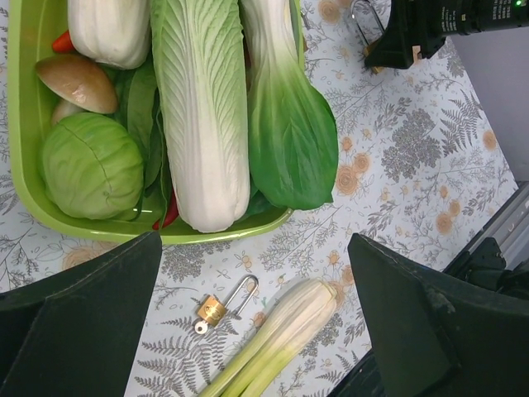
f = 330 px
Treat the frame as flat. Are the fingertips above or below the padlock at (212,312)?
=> The fingertips appear above the padlock at (212,312) in the frame.
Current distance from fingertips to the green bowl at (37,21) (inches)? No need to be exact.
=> The gap is 13 in.
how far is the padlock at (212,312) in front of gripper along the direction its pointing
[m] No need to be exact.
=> Roughly 0.06 m ahead of the tips.
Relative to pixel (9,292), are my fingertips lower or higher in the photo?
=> In the photo, the fingertips appear higher than pixel (9,292).
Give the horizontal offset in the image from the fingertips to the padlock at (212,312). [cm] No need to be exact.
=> Just about 5 cm to the left.
